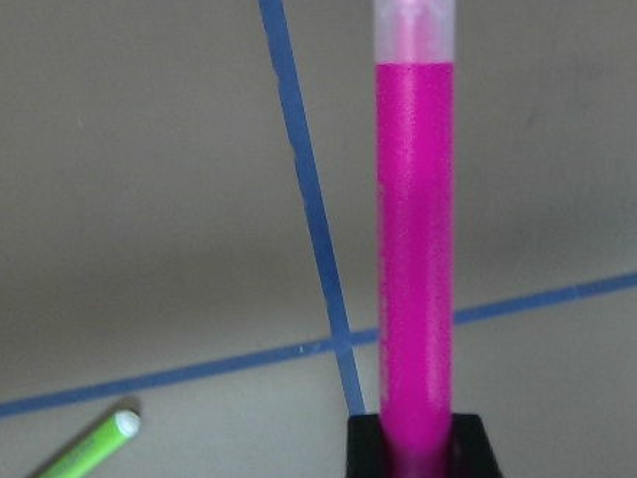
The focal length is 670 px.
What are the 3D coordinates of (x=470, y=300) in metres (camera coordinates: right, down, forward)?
(0.085, 0.034, 0.371)

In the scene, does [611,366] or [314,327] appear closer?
[314,327]

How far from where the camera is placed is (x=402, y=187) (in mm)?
127

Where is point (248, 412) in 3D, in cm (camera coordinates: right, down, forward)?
(-4.0, 10.1, 39.9)

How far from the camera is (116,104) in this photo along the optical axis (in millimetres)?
307

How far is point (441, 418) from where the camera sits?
14.1 cm

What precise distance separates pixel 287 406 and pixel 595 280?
19.2 centimetres

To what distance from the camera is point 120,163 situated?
0.321 meters

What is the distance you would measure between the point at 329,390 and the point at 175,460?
0.103 metres

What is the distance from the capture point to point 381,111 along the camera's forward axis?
0.419 ft

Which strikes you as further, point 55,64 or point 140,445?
point 140,445

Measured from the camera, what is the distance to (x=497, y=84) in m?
0.312

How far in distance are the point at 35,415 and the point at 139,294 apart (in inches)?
3.99

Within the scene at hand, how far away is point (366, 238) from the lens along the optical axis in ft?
1.142

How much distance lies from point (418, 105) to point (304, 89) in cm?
19.3

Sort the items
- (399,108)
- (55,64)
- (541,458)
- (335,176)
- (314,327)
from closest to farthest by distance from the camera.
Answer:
1. (399,108)
2. (55,64)
3. (335,176)
4. (314,327)
5. (541,458)

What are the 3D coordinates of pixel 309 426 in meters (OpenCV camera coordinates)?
(-0.005, 0.113, 0.407)

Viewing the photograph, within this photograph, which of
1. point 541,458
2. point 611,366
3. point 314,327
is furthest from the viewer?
point 541,458

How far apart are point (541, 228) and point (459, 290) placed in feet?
0.183

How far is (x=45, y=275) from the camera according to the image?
1.140 ft

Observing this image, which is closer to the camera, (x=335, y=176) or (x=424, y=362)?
(x=424, y=362)

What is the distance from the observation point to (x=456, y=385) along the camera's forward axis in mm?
399

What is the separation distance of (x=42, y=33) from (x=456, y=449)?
24.7 cm
